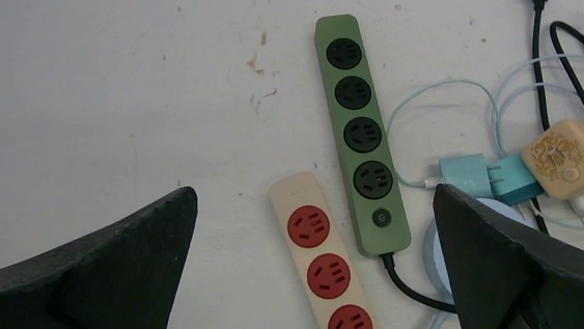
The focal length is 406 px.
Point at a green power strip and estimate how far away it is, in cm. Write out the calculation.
Pixel: (359, 130)
Endpoints: (336, 15), (386, 252)
Apparent size = √((386 − 336)² + (252 − 15)²) = 242 px
Actual size ≈ 24.4 cm
Depth = focal length × actual size ÷ apparent size = 406 × 24.4 ÷ 242 = 40.9 cm
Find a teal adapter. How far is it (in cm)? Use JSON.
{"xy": [483, 177], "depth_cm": 37.7}
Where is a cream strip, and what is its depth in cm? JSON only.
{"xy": [330, 272], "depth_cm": 34.1}
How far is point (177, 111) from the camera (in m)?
0.410
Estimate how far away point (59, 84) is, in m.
0.409
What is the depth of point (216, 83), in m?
0.424
